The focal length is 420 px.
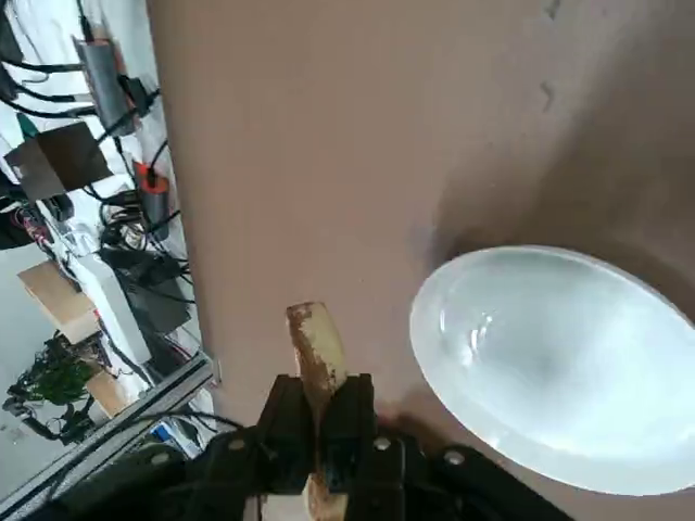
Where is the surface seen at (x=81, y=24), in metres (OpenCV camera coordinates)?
(-0.276, -0.247, 0.427)

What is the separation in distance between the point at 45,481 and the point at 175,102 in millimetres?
550

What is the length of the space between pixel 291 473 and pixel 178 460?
30 millimetres

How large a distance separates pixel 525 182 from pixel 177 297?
0.559 metres

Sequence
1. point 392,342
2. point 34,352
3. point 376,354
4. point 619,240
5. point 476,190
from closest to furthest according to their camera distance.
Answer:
point 619,240
point 476,190
point 392,342
point 376,354
point 34,352

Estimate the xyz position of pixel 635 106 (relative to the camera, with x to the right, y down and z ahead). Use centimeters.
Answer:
(12.1, -6.7, 17.7)

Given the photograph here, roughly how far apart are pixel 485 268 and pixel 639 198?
8.9cm

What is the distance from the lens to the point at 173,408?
27.34 inches

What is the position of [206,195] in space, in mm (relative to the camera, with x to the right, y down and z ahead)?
(-154, -74, 450)

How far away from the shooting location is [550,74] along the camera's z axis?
191 millimetres

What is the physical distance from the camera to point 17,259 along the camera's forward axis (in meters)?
1.719

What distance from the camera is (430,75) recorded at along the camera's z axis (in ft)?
0.745

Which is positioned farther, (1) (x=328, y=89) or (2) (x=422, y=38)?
(1) (x=328, y=89)

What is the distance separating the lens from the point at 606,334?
0.767 feet

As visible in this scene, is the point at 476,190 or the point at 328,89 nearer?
the point at 476,190

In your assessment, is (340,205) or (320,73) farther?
(340,205)

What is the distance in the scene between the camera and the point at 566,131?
0.653 ft

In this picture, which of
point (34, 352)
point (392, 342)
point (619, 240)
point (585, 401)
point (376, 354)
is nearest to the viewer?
point (619, 240)

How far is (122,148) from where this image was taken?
0.521 metres

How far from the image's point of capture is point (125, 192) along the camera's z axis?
51.4 centimetres

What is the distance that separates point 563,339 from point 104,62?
0.484 metres

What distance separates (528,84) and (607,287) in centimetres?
11.2

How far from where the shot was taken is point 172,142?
43.9 centimetres
